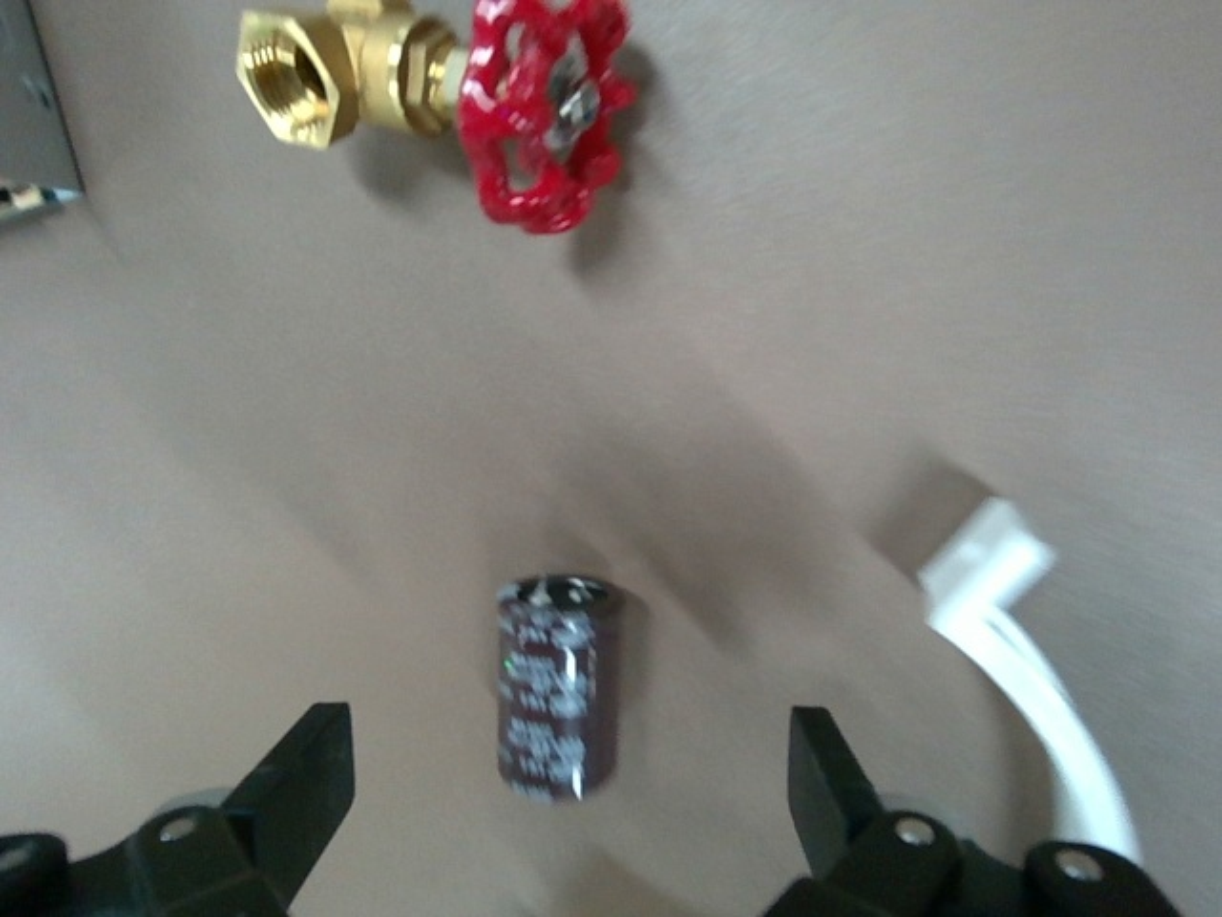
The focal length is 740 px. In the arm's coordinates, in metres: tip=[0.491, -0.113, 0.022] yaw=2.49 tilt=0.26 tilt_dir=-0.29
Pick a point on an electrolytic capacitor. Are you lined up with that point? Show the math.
Electrolytic capacitor: pixel (558, 682)
Spot straight below the gripper: (574, 740)
Error right in the image ~ -0.003 m
Error up in the image ~ 0.014 m
Image right, in the arm's axes = (cos(yaw), sin(yaw)) = (cos(2.49), sin(2.49)) = (-0.795, 0.606)
Image up, in the arm's axes = (-sin(yaw), cos(yaw)) = (-0.606, -0.795)
Move = error right * image right + error up * image up = -0.003 * (-0.795, 0.606) + 0.014 * (-0.606, -0.795) = (-0.006, -0.013) m
Goal = tip + move = (0.491, -0.113) + (-0.006, -0.013) = (0.485, -0.126) m
Length of the move = sqrt((-0.006)**2 + (-0.013)**2) = 0.014 m
Lined up (within 0.02 m)? 0.014 < 0.02, so yes
